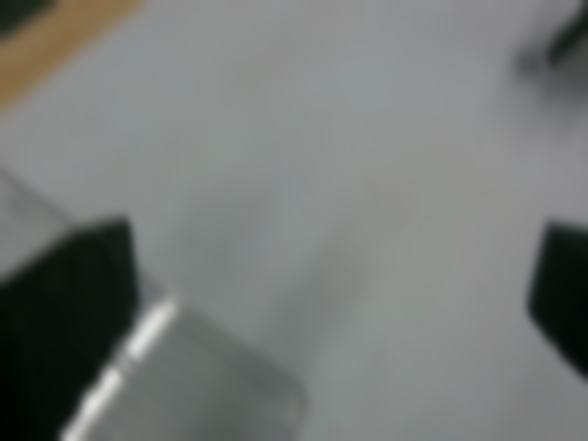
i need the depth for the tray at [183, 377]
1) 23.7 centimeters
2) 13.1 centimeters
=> 1
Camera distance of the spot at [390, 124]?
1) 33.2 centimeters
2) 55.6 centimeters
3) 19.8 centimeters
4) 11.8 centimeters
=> 1
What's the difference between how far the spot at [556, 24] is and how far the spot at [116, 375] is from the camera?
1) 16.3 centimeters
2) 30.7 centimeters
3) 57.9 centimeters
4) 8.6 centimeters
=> 1
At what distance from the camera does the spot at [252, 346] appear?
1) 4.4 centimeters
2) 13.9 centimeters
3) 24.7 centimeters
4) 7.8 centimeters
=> 3
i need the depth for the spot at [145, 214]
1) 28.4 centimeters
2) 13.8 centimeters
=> 1
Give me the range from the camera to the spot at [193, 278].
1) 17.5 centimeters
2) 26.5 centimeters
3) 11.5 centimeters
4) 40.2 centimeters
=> 2
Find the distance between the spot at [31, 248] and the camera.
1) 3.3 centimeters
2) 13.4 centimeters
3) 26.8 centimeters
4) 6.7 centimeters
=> 3
